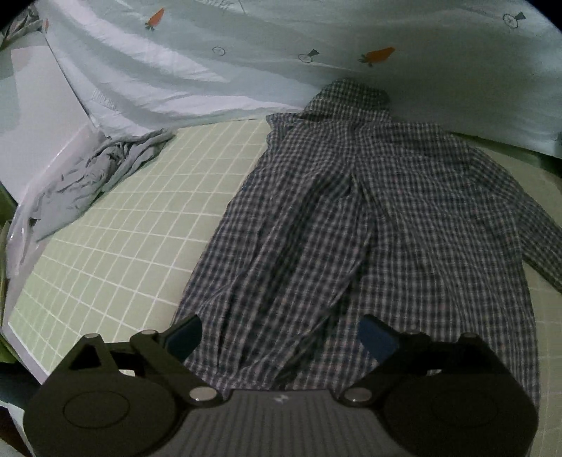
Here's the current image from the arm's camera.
- I'd like to know which is nearer the camera: the green grid mat at x=140, y=218 or the checked shirt at x=369, y=225.
- the checked shirt
- Need depth of pixel x=355, y=32 from the camera. Answer in inches.
- approx. 11.8 inches
- Guess how far pixel x=59, y=221 is from the lens. Answer in inches.
- approx. 17.2 inches
- between pixel x=140, y=146 and pixel x=448, y=184 which is further from camera
- pixel x=140, y=146
- Check which of pixel x=367, y=104 and pixel x=415, y=174 is farther from the camera.
- pixel x=367, y=104
- Need depth of pixel x=313, y=140 from the camera. Answer in inches.
- approx. 14.8 inches
- What's the 3D distance pixel x=59, y=221 to pixel x=140, y=146 in inches?
- approx. 10.4 inches
- What is the Euclidean distance between pixel x=415, y=174 and the checked shirt at x=369, y=225 in inches?
- approx. 5.4 inches
